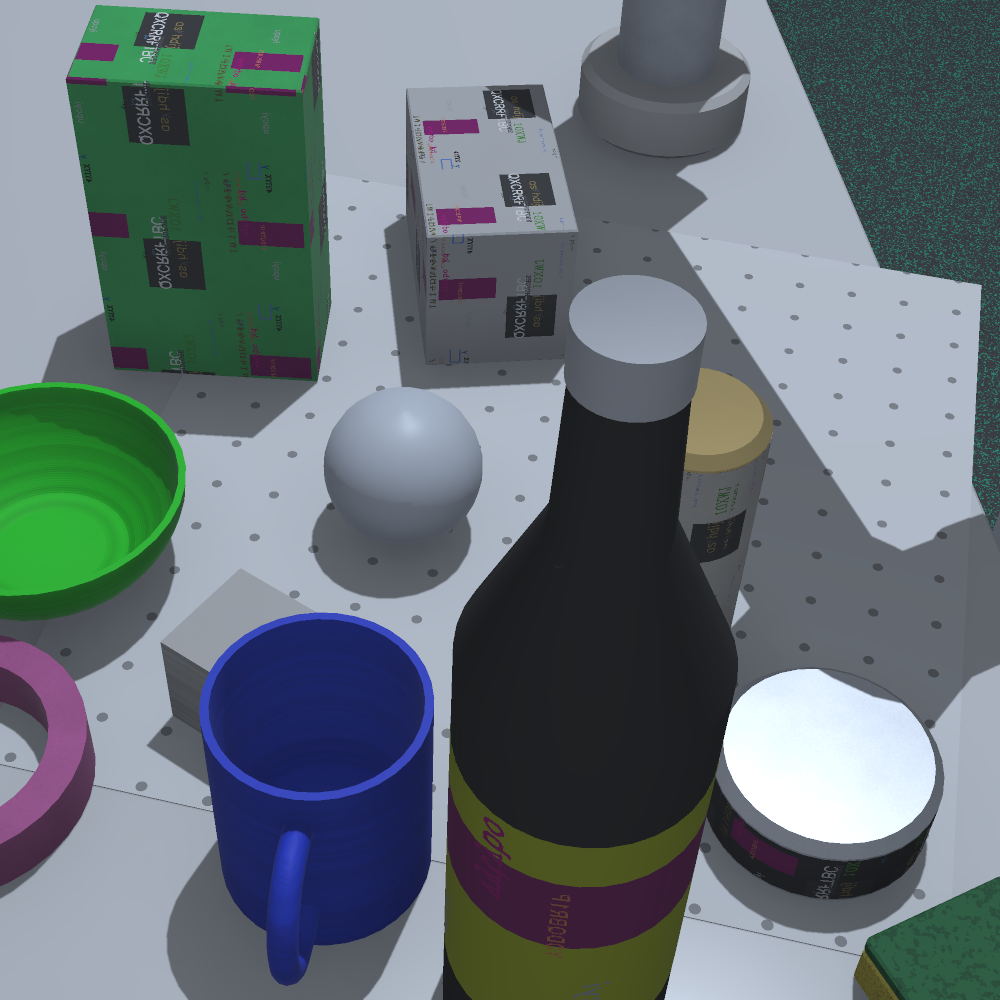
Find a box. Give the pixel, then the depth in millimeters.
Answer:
(488,224), 755 millimeters

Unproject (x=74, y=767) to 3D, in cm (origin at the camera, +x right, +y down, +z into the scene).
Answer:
(-15.4, 9.7, 60.9)

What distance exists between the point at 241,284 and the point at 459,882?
0.34 meters

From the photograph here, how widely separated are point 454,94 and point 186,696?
34.6cm

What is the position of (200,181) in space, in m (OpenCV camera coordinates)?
(-0.126, -0.134, 0.712)

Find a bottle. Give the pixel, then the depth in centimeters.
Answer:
(590, 686), 41.3 centimeters

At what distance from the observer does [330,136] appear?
93.2 cm

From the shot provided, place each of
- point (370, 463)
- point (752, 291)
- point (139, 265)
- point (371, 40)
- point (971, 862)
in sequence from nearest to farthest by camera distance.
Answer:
point (971, 862), point (370, 463), point (139, 265), point (752, 291), point (371, 40)

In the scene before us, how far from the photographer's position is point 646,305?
36.9 cm

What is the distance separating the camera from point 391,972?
585 mm

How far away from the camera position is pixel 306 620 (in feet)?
1.89

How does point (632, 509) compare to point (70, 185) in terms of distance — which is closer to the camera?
point (632, 509)

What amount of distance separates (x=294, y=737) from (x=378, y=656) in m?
0.06

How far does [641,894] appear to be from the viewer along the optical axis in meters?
0.47

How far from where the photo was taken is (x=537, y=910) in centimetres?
47.5

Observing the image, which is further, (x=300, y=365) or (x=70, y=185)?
(x=70, y=185)

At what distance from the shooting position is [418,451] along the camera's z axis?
2.219 feet

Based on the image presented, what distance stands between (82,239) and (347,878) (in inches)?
16.83

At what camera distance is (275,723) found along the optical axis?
24.00 inches
